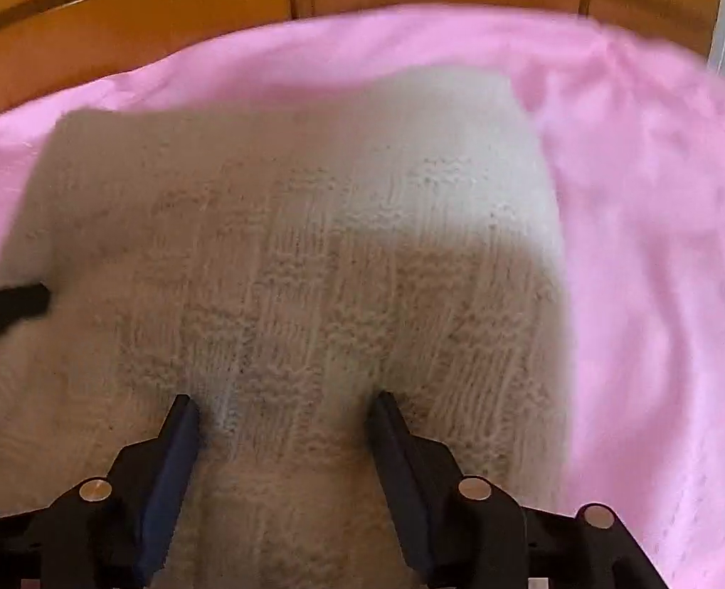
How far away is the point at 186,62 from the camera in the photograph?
0.35 meters

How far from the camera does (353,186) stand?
0.13 meters

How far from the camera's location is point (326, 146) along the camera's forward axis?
0.14 metres

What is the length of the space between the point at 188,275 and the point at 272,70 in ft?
0.93

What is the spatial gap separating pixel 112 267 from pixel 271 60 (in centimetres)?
28.8

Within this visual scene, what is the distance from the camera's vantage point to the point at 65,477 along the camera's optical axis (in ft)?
0.32

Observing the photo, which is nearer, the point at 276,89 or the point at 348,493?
the point at 348,493

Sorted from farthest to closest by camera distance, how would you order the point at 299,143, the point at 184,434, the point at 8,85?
the point at 8,85 → the point at 299,143 → the point at 184,434

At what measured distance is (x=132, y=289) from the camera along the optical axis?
127 mm

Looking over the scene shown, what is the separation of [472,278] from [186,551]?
0.371 ft

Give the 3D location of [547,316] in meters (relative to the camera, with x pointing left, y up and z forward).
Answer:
(-0.056, -0.006, 0.124)

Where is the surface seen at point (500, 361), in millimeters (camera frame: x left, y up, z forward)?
(-39, -18, 118)

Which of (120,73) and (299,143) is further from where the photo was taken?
(120,73)

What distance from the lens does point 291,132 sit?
15.0 cm

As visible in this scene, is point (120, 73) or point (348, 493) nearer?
point (348, 493)

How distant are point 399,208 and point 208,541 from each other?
0.11m

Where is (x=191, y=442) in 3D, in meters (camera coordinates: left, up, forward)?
(0.042, -0.037, 0.099)

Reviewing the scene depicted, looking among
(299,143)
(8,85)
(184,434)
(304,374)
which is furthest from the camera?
(8,85)

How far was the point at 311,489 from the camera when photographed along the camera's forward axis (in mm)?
109

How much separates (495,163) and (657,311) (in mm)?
143

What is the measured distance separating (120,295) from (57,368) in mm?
33

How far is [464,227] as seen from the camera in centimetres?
13.3

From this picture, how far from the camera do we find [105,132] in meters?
0.15
